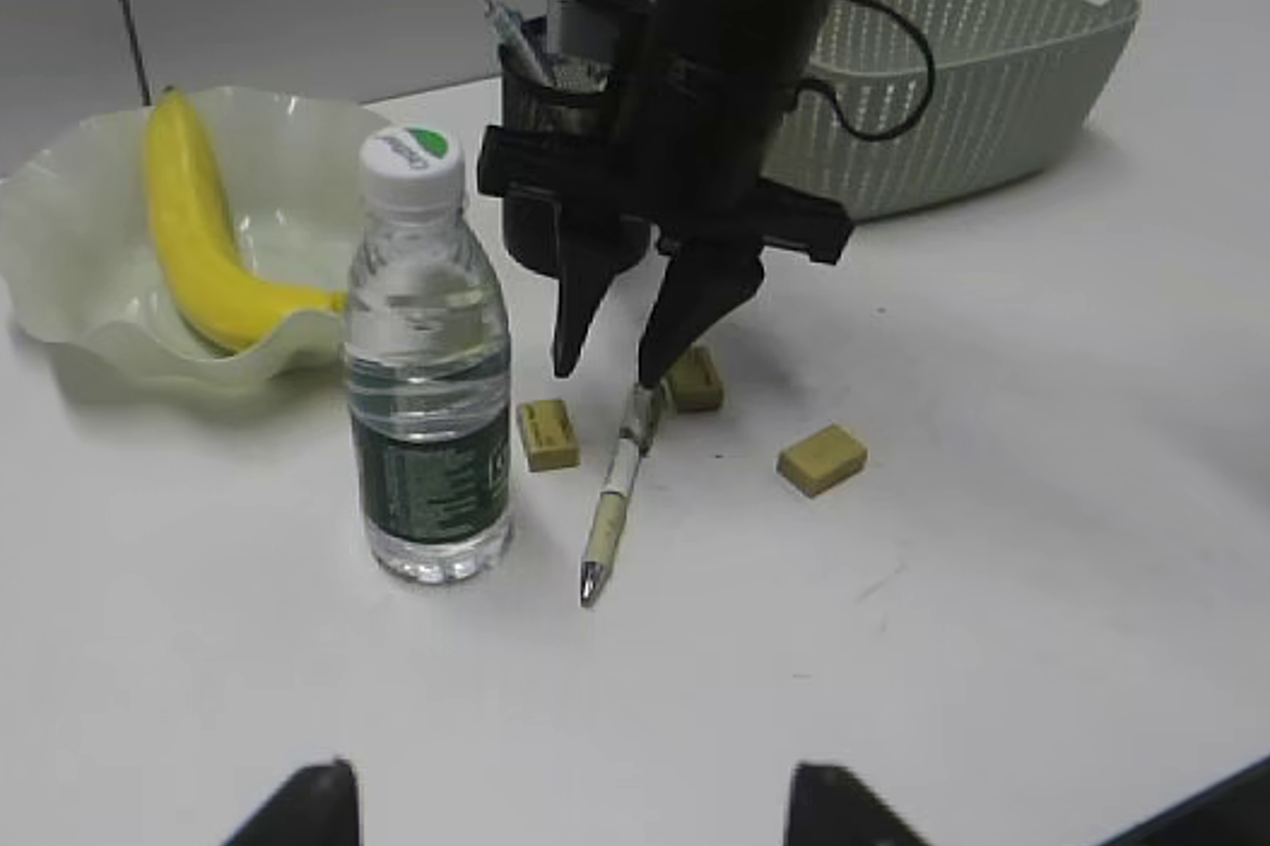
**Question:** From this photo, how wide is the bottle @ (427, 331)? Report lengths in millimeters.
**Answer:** 54 millimeters

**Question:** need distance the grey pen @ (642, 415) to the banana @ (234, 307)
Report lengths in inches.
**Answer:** 7.3 inches

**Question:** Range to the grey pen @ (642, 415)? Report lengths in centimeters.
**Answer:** 51.7 centimeters

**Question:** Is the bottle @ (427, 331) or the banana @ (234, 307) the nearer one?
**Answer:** the bottle

